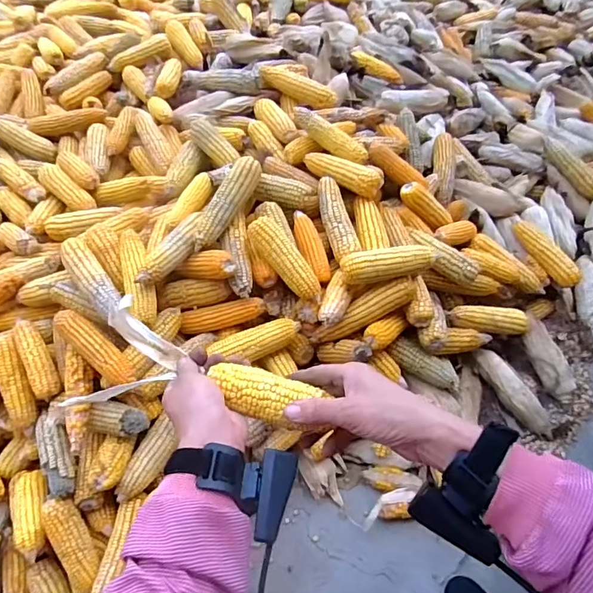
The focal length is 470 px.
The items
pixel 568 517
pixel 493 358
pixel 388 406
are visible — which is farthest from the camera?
pixel 493 358

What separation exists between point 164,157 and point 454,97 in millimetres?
750

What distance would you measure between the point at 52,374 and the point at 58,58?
1011 millimetres

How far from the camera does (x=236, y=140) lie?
1068mm

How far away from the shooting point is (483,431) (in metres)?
0.360

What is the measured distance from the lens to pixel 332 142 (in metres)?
0.961

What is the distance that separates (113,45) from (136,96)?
0.178 m

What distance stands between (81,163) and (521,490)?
1050 mm

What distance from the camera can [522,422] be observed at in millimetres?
900

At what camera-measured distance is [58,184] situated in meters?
1.035

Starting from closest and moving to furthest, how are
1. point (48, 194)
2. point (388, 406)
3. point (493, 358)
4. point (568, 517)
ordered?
point (568, 517) → point (388, 406) → point (493, 358) → point (48, 194)

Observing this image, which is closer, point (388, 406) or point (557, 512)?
point (557, 512)

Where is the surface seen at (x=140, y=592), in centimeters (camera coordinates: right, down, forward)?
(-9.9, 18.8, 30.5)

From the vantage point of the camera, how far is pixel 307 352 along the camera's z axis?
865mm

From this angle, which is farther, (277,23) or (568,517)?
(277,23)

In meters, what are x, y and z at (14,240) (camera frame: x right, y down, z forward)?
(-0.553, -0.109, 0.926)

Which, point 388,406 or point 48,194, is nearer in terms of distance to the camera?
point 388,406

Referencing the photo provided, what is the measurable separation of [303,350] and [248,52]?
926 millimetres

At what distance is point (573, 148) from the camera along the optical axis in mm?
1224

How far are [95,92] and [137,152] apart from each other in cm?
32.9

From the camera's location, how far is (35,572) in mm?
769

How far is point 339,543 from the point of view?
31.82 inches

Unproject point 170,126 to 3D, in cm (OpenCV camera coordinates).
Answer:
(-30.4, -40.9, 113.3)
